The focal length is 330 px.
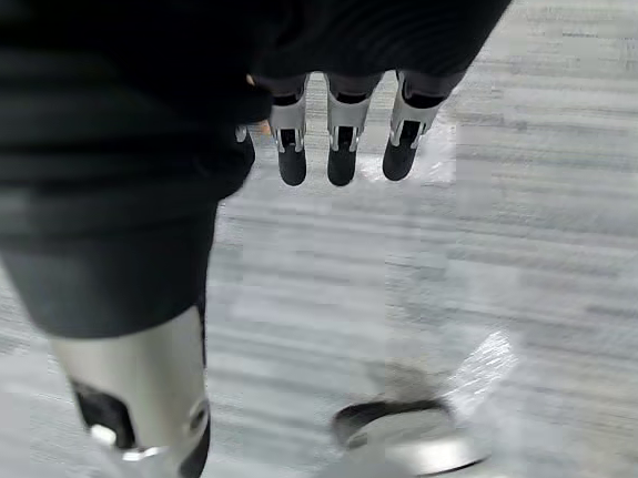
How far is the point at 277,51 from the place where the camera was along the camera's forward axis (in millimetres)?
66

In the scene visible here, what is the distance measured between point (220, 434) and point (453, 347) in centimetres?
44.0

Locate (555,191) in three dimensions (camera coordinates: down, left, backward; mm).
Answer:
(-81, -403, -591)

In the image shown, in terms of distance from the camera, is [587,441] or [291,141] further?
[587,441]

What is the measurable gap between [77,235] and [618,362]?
2.409 feet

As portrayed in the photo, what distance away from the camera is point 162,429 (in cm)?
7.2

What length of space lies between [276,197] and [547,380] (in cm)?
54.8

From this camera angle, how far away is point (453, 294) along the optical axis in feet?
1.902

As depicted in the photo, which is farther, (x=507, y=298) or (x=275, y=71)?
(x=507, y=298)

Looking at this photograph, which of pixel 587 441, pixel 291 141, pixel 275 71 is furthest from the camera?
pixel 587 441

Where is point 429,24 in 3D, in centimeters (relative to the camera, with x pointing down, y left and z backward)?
(-4.0, -2.1, -6.4)

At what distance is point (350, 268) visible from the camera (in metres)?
0.603

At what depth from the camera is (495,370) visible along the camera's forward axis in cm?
55.6

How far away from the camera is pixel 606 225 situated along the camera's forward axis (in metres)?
0.573

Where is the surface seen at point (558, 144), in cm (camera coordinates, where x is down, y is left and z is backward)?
(-16.4, -41.7, -60.4)

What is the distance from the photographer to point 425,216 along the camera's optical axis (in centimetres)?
60.4

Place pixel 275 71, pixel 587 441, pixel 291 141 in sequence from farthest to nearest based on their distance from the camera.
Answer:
pixel 587 441 → pixel 291 141 → pixel 275 71

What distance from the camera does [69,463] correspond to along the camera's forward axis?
0.614 metres

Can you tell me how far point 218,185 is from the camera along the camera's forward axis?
6.2 centimetres

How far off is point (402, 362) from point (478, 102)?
19.09 inches

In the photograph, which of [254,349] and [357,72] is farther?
[254,349]

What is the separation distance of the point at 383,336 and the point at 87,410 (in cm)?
55.6

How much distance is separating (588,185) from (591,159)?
4.9 cm
